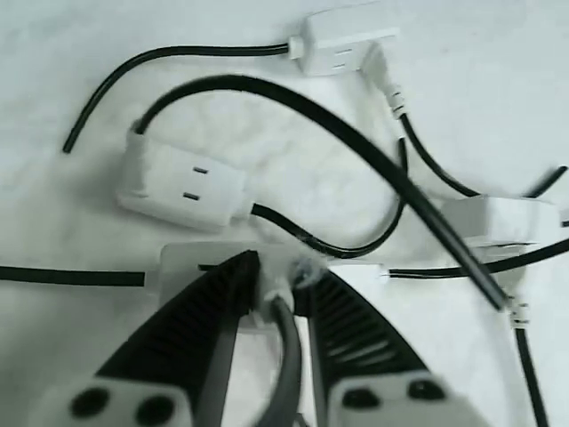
Jaw opening for the free two-slot socket at 192,185?
A) 5.3 cm
B) 15.3 cm
C) 3.1 cm
D) 9.0 cm
Answer: C
Estimate the distance that separates the small white plug at 287,276 and the white socket block at 183,265.
A) 2.2 cm
B) 4.4 cm
Answer: B
What's farther from the viewpoint: the free two-slot socket at 192,185 or the small white plug at 287,276?
A) the small white plug
B) the free two-slot socket
Answer: B
wondering how long the free two-slot socket at 192,185 is
A) 4.9 cm
B) 13.5 cm
C) 8.1 cm
Answer: A
distance camera the white socket block at 183,265
A) 26.8 cm
B) 49.4 cm
C) 14.5 cm
D) 7.9 cm
Answer: C
